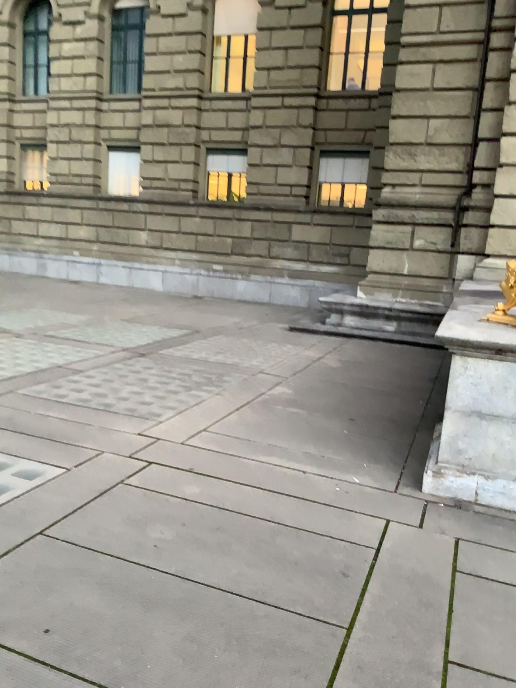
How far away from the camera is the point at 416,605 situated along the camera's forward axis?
2674 mm

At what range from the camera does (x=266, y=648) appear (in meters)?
2.30

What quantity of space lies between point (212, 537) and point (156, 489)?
2.26 feet

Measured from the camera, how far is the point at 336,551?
3.11 metres

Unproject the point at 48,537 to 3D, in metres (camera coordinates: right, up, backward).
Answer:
(-1.10, -1.06, -3.00)

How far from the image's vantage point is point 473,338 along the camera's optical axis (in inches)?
151

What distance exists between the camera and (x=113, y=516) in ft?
10.8

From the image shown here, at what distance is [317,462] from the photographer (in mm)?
4414

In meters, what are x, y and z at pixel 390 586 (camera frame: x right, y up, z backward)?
(0.65, -1.23, -2.81)

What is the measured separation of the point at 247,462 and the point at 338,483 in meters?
0.71

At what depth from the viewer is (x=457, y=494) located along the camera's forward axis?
388 centimetres

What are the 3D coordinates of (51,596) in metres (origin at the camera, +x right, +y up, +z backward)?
(-0.91, -1.15, -2.52)

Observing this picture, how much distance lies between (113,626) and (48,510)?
111cm

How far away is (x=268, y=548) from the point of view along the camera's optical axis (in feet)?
10.1

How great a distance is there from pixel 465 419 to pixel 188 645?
2458mm

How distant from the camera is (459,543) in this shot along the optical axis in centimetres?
332
